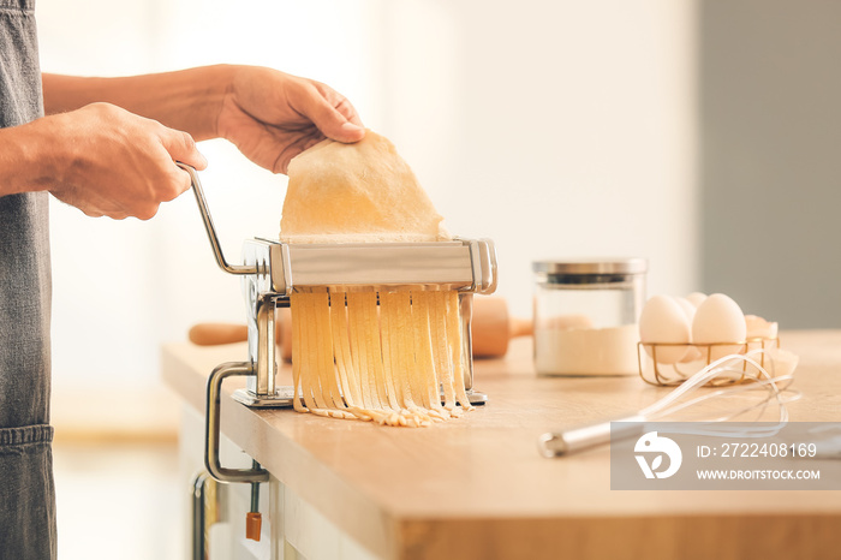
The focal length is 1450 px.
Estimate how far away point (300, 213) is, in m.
1.221
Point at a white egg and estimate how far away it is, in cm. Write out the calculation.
Pixel: (664, 328)
Edge pixels: (657, 296), (672, 363)
Apparent size = sqrt((672 - 657)^2 + (363 - 296)^2) = 69 px
Real size ≈ 6.4 cm
Depth = focal length * real size / apparent size = 1450 * 6.4 / 69 = 134.5 cm
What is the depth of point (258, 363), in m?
1.207
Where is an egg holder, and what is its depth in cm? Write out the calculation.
Pixel: (696, 363)
Edge pixels: (639, 369), (779, 346)
Apparent size = sqrt((779 - 639)^2 + (369 - 346)^2) = 142 px
Real size ≈ 13.3 cm
Depth = focal length * real size / apparent size = 1450 * 13.3 / 142 = 135.8 cm
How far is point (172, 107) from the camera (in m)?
1.428
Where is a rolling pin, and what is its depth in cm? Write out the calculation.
Pixel: (482, 329)
Edge pixels: (189, 334), (530, 327)
Apparent size = sqrt((530 - 189)^2 + (334 - 327)^2) = 341 px
Real size ≈ 36.7 cm
Depth = focal length * real size / apparent size = 1450 * 36.7 / 341 = 156.1 cm
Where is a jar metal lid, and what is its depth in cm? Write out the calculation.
Pixel: (592, 266)
Edge pixels: (532, 267), (648, 266)
Apparent size = sqrt((648 - 532)^2 + (267 - 266)^2) = 116 px
Real size ≈ 11.4 cm
Depth = focal length * real size / apparent size = 1450 * 11.4 / 116 = 142.5 cm
